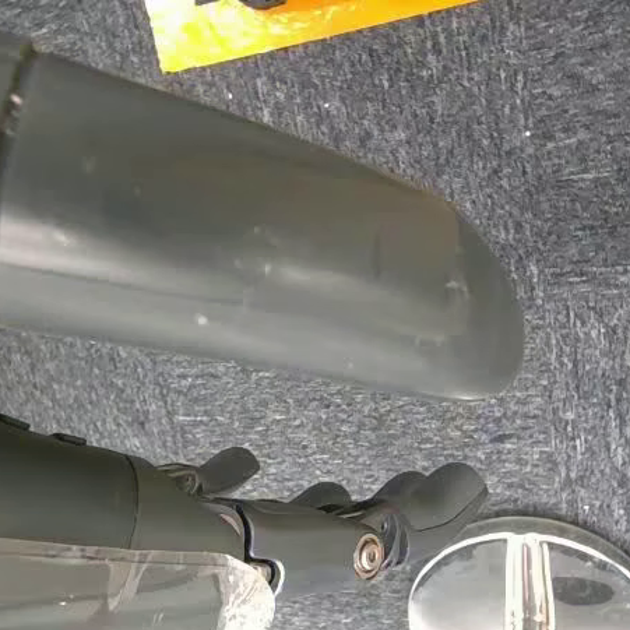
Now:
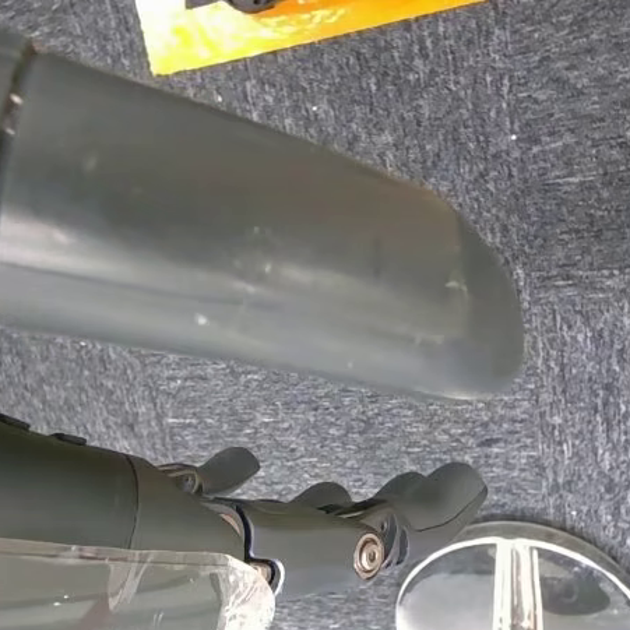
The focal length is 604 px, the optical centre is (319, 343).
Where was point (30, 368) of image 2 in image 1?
[39, 366]
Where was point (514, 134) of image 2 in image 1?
[528, 131]
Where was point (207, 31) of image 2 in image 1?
[217, 28]
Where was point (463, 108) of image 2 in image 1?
[476, 104]
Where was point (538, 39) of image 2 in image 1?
[553, 35]
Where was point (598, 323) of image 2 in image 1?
[612, 319]
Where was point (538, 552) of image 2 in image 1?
[549, 546]
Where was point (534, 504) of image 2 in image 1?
[546, 499]
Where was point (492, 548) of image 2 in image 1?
[503, 543]
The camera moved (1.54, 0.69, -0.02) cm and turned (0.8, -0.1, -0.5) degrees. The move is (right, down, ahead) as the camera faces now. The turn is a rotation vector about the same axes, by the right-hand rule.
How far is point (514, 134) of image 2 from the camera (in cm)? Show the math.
In image 1: (528, 131)
Lens distortion: small
Without the rotation = (528, 131) rotated by (-0.8, 0.1, 0.5) degrees = (530, 142)
Shift in x = 530 - 514 = 16 px
Pixels from centre = 530 - 319 = 211 px
Depth = (focal length × move right - pixels from centre × move ahead) / shift = (604 × 1.54 - 211 × (-0.02)) / 16 = (930.16 - (-4.22)) / 16 = 934.38 / 16 = 58.4 cm
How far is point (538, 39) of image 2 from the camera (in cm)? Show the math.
In image 1: (553, 35)
Lens distortion: small
Without the rotation = (553, 35) rotated by (-0.8, 0.1, 0.5) degrees = (555, 47)
Shift in x = 555 - 538 = 17 px
Pixels from centre = 555 - 319 = 236 px
Depth = (focal length × move right - pixels from centre × move ahead) / shift = (604 × 1.54 - 236 × (-0.02)) / 17 = (930.16 - (-4.72)) / 17 = 934.88 / 17 = 55.0 cm
